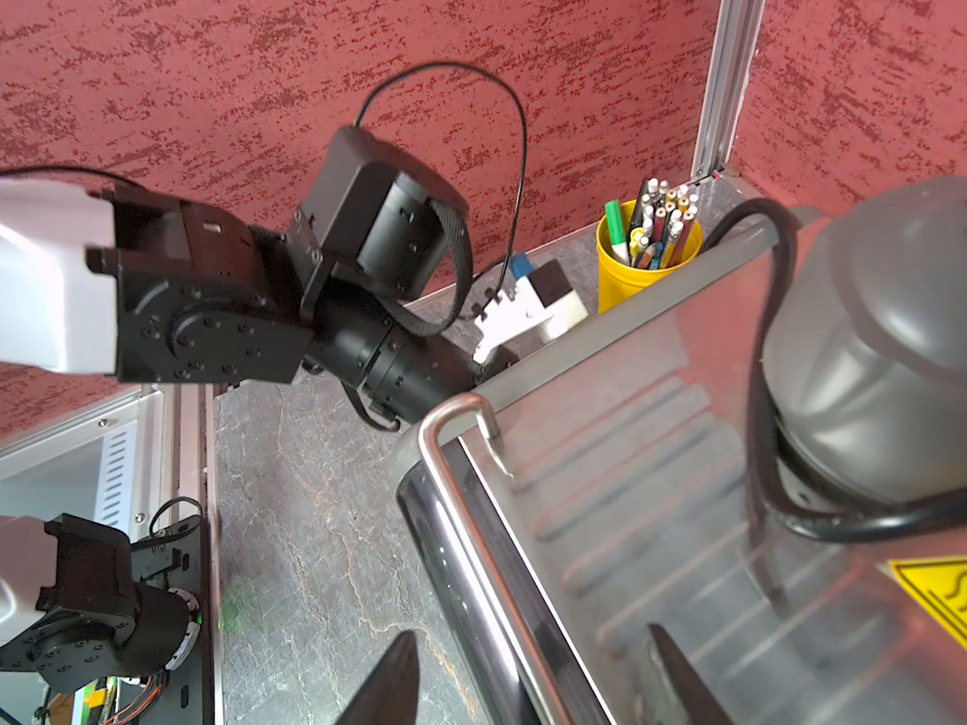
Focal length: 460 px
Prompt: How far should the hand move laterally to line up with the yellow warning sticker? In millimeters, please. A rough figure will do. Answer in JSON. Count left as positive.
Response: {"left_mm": -107}

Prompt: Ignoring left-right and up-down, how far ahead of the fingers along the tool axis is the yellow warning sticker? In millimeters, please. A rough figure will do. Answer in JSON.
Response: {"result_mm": 19}

